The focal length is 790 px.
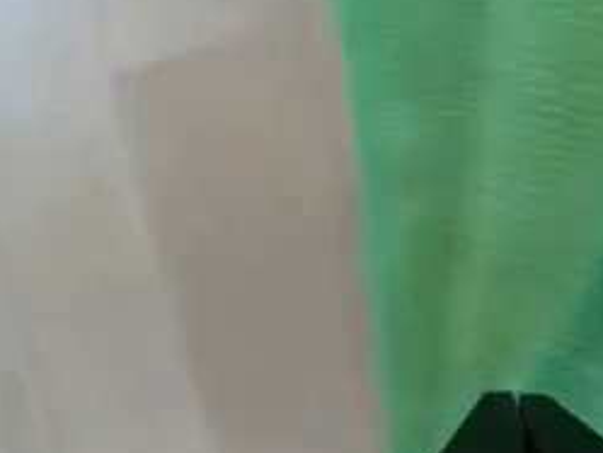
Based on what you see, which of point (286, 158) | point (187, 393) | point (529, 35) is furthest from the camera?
point (187, 393)

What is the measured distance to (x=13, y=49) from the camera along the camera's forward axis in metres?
0.182

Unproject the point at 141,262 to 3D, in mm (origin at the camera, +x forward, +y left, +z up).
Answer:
(172, 32, -8)

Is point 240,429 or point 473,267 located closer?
point 473,267

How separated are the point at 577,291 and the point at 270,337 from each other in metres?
0.063

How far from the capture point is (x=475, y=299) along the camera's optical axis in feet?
0.434

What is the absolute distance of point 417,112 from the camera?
13.5 centimetres

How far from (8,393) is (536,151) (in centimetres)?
14.1

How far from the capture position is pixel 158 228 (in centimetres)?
16.9

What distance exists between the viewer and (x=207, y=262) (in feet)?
0.536

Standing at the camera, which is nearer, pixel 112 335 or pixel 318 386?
pixel 318 386

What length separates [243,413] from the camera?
0.164 meters

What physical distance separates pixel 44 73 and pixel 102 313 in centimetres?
5.1

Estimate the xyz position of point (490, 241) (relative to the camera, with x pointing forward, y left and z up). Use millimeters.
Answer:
(130, -32, -2)

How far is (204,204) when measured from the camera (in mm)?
162

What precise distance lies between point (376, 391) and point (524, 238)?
0.139ft

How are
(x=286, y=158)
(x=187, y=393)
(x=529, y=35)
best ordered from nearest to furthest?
(x=529, y=35)
(x=286, y=158)
(x=187, y=393)

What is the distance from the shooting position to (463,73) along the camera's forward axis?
0.129m

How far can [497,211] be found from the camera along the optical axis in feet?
0.421

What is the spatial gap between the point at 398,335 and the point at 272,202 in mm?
35

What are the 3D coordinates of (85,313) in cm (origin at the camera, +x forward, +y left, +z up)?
(18.3, 4.6, -2.0)

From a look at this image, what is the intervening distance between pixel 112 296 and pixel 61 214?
0.83 inches

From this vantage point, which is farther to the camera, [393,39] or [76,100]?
[76,100]
